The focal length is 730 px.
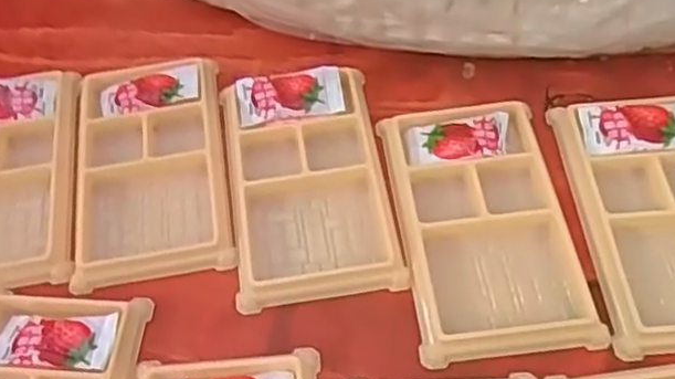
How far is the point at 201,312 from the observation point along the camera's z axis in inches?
13.33

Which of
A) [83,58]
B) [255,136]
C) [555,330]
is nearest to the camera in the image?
[555,330]

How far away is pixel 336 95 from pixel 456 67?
0.243ft

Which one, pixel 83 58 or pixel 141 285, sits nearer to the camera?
pixel 141 285

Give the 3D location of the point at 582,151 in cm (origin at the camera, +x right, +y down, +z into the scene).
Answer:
(12.1, -1.8, 36.8)

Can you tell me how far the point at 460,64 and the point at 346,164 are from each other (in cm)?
9.3

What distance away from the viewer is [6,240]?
35.7 cm

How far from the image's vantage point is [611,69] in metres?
0.409

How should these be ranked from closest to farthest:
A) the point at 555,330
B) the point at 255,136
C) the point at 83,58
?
the point at 555,330
the point at 255,136
the point at 83,58

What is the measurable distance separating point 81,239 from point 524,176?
22.2 cm

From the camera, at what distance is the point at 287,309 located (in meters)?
0.337

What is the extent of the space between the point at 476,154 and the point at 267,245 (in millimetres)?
114

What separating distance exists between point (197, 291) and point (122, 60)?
0.161 m

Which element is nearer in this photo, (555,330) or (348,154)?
(555,330)

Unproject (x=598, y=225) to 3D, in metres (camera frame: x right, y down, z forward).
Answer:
(0.121, 0.017, 0.346)

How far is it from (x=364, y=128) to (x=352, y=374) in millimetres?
131

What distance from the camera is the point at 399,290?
0.341m

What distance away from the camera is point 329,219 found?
0.365 m

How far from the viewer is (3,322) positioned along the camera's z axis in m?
0.333

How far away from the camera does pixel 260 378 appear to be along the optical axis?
311 millimetres

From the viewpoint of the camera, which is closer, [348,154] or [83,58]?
[348,154]

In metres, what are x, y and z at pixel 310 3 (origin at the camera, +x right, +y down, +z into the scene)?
(-0.014, -0.099, 0.393)

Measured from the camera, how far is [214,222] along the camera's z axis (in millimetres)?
354
